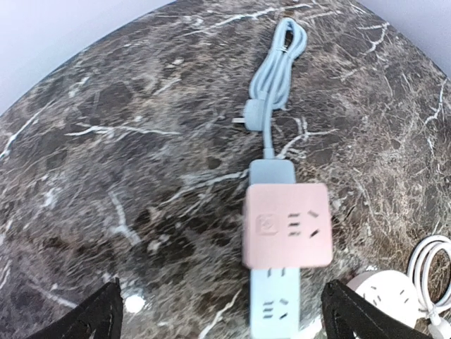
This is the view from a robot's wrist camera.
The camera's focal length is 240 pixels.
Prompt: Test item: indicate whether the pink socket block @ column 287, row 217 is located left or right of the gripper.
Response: Right.

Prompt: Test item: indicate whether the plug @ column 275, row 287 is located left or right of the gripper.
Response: Right.

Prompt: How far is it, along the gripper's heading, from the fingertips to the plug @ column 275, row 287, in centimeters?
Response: Looks like 7.3 cm.

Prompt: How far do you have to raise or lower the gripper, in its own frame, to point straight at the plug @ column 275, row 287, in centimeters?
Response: Go 8.7 cm down.

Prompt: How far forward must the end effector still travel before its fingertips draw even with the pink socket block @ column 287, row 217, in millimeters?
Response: About 70 mm along the axis.

